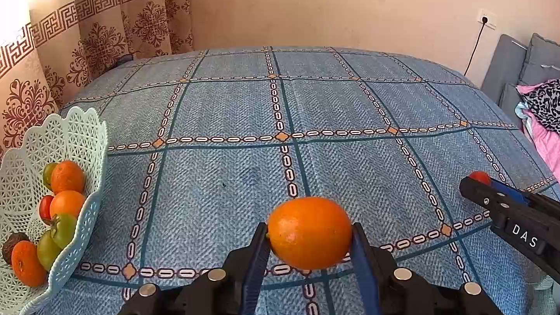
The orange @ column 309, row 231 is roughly 1.5 inches across.
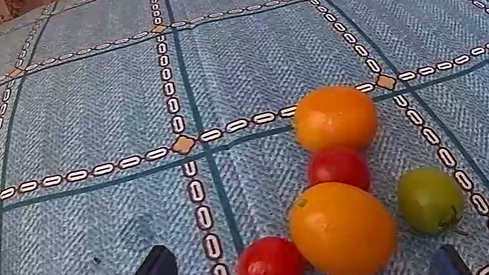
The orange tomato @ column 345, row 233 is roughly 1.6 inches across.
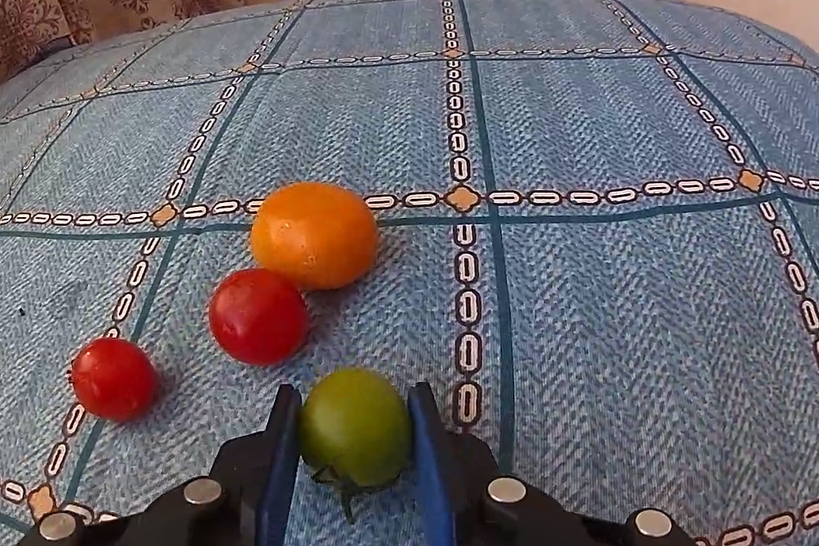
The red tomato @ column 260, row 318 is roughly 1.1 inches across.
